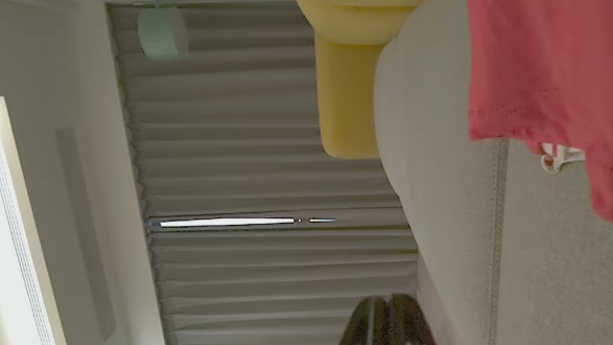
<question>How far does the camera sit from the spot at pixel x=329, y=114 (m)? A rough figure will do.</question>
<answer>Approximately 2.86 m.</answer>
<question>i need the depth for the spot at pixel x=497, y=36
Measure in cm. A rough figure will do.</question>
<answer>Approximately 21 cm.</answer>
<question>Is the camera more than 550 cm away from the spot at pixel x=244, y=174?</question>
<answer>Nope.</answer>
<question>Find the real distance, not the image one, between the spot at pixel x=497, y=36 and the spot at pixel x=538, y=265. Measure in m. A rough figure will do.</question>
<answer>Approximately 0.14 m.</answer>
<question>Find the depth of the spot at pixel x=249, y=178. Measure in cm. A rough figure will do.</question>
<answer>Approximately 385 cm.</answer>
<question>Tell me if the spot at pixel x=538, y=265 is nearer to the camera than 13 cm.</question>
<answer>Nope.</answer>
